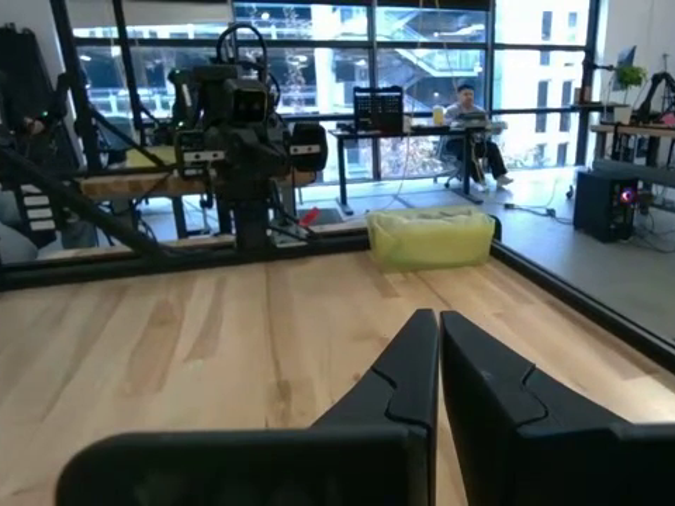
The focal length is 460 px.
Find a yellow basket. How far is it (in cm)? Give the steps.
Position in the image: (436, 238)
Opposite edges: (370, 242), (492, 234)
Size in pixels = √((492 − 370)² + (242 − 234)²) = 122 px
Actual size ≈ 18.3 cm
Distance from the camera = focal length × actual size / size in pixels = 460 × 18.3 / 122 = 69.0 cm
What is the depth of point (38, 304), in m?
0.581
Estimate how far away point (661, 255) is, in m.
3.187
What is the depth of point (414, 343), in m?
0.085
